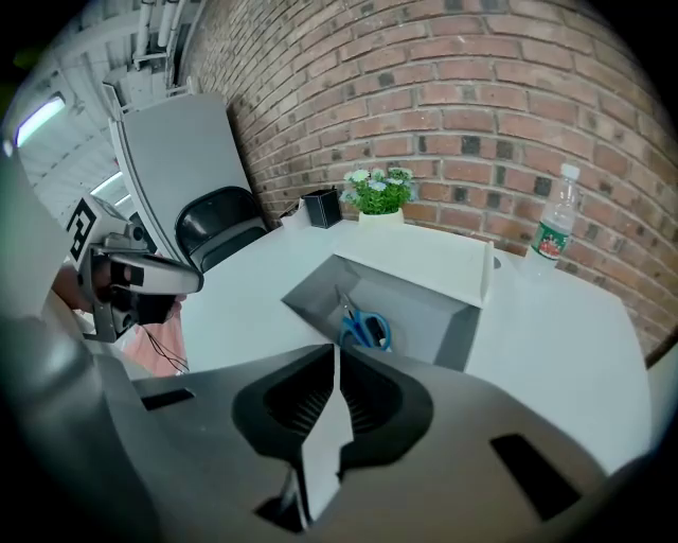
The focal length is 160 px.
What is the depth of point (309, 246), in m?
0.46
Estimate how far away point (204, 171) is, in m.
0.54
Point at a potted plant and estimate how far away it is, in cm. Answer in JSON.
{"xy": [379, 195], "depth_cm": 33.6}
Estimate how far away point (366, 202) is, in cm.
37.2
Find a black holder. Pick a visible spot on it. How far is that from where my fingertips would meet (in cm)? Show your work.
Where the fingertips would meet: at (331, 344), depth ≈ 10.7 cm
Black holder: at (323, 206), depth ≈ 50.3 cm
Ahead = object depth − fingertip depth = 50.3 − 10.7 = 39.6 cm
Right of the fingertips ≈ -5.0 cm
Down from the fingertips ≈ -25.7 cm
Straight-line distance = √(ahead² + right² + down²) = √(39.6² + (-5.0)² + (-25.7)²) = 47.5 cm
